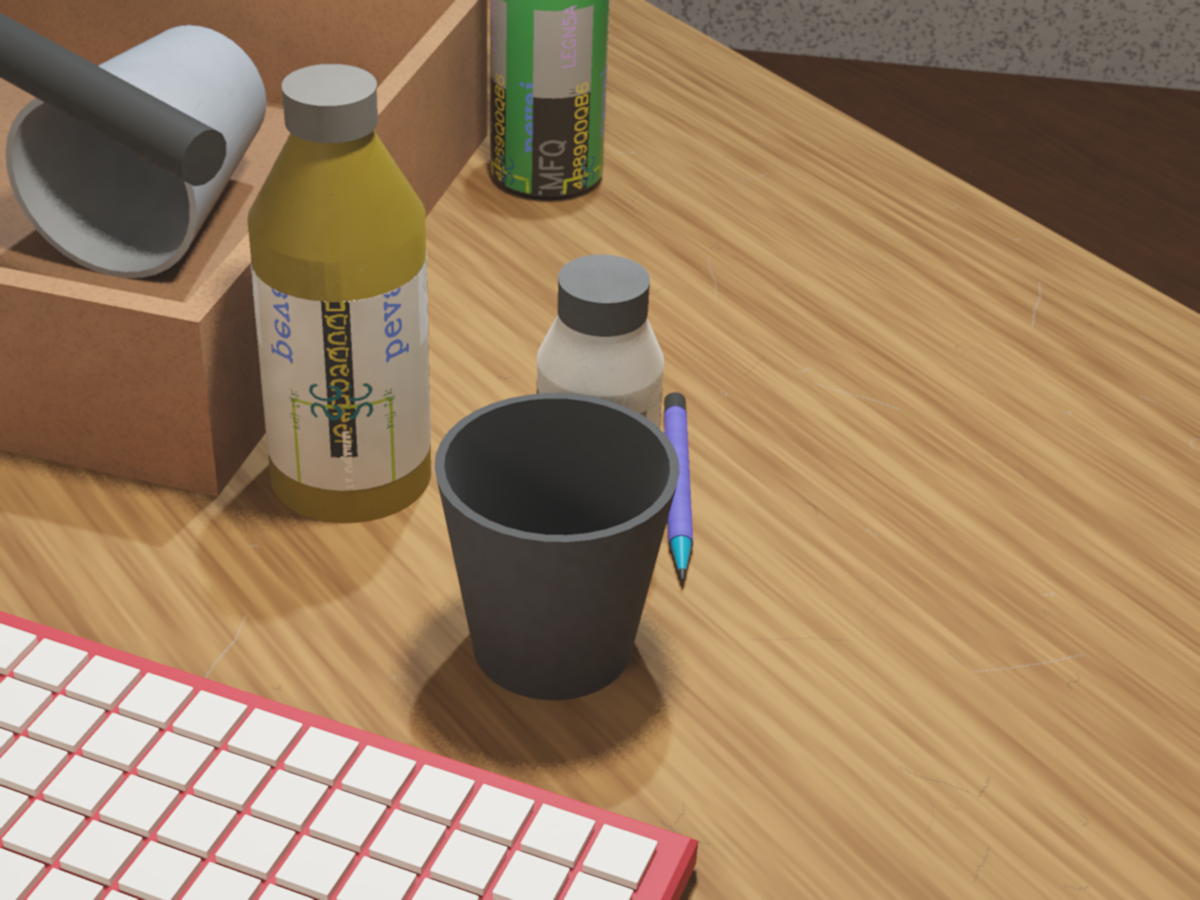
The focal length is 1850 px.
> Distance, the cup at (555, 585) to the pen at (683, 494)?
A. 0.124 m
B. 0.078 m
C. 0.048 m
A.
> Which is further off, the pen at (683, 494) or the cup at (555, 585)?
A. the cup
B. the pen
B.
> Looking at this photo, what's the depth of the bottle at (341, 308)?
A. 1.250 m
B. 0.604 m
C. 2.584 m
B.
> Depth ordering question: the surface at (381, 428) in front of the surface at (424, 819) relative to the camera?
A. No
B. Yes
A.
